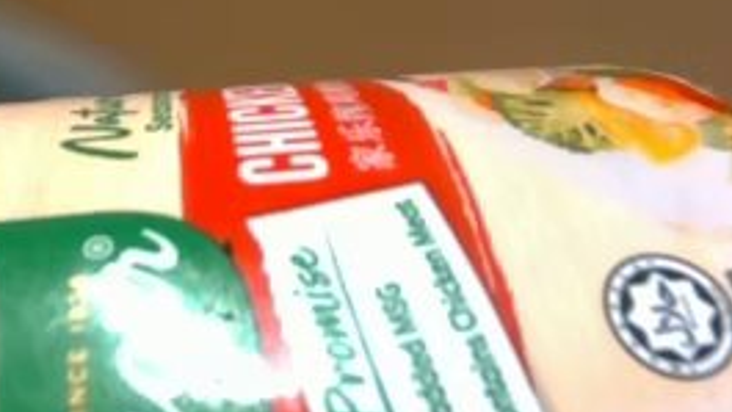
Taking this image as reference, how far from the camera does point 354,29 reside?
1.925 feet

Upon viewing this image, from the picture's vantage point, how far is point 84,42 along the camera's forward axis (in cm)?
62.7

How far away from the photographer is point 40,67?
314mm

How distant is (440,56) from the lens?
1.949 feet

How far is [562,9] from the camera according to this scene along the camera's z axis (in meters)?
0.56

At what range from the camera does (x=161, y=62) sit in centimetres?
63.0

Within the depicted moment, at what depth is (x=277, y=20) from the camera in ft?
1.94
